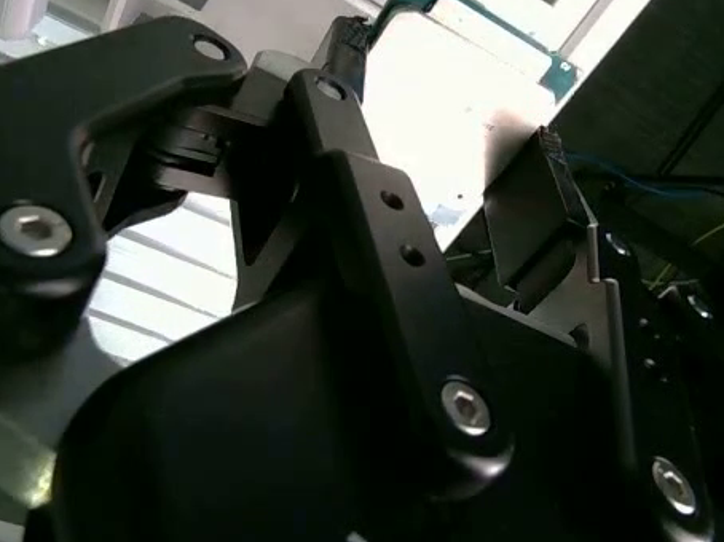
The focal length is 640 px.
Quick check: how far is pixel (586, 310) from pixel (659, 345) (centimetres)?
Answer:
It's about 1.4 centimetres.
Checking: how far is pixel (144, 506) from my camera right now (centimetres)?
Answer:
About 5.6 centimetres from the camera.
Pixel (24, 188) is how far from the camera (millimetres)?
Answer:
The camera is 68 millimetres from pixel (24, 188).
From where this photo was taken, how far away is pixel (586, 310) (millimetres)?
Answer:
Around 108 millimetres.
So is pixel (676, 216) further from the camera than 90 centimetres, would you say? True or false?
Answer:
true
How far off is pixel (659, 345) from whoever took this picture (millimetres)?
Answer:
98 millimetres or so.
